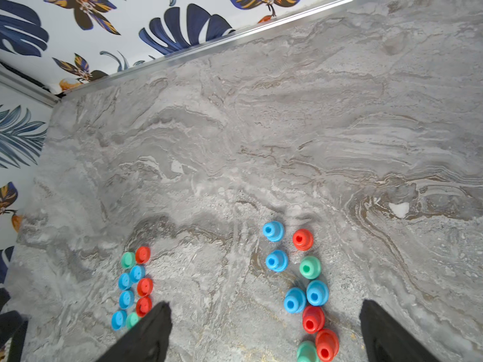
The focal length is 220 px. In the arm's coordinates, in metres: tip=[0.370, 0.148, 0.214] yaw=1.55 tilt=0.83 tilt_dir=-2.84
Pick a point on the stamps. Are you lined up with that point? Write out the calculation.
Stamps: pixel (294, 299)
Spot straight below the gripper: (317, 285)
Offset right in the picture ≈ -0.025 m
Offset up in the picture ≈ -0.014 m
Picture right, in the arm's axes = (cos(yaw), sin(yaw)) = (cos(1.55), sin(1.55)) = (0.021, 1.000)
Picture up, in the arm's axes = (-sin(yaw), cos(yaw)) = (-1.000, 0.021)
Move = offset right × picture right + offset up × picture up = -0.025 × (0.021, 1.000) + (-0.014) × (-1.000, 0.021) = (0.013, -0.025) m
Goal = tip + move = (0.370, 0.148) + (0.013, -0.025) = (0.383, 0.123) m
Distance to move = √(0.013² + (-0.025)²) = 0.028 m
Lined up (within 0.02 m)? 0.028 ≥ 0.02, so no
